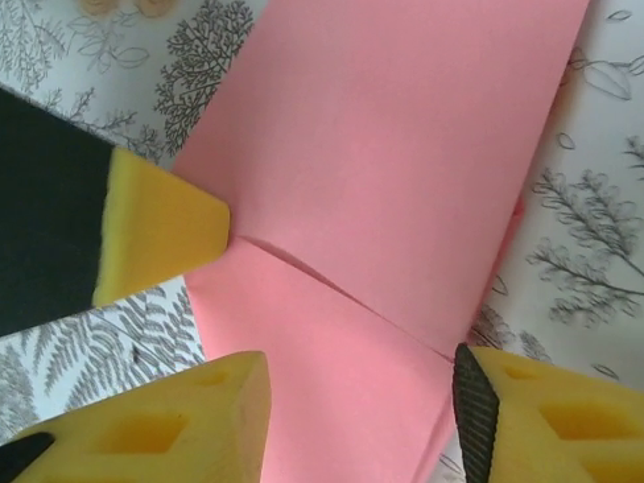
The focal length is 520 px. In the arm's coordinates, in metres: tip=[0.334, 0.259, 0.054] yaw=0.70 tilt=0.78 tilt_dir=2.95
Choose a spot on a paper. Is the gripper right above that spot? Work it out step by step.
Paper: pixel (364, 137)
Spot straight below the gripper: (439, 342)
Offset right in the image ~ -0.020 m
Offset up in the image ~ 0.052 m
Image right, in the arm's axes = (cos(yaw), sin(yaw)) = (cos(0.70), sin(0.70)) = (0.765, 0.644)
Image up, in the arm's axes = (-sin(yaw), cos(yaw)) = (-0.644, 0.765)
Move = offset right * image right + offset up * image up = -0.020 * (0.765, 0.644) + 0.052 * (-0.644, 0.765) = (-0.049, 0.027) m
New position = tip + move = (0.334, 0.259) + (-0.049, 0.027) = (0.285, 0.286) m
Distance to move = sqrt((-0.049)**2 + 0.027**2) = 0.056 m
Lined up (within 0.02 m)? 0.056 >= 0.02, so no
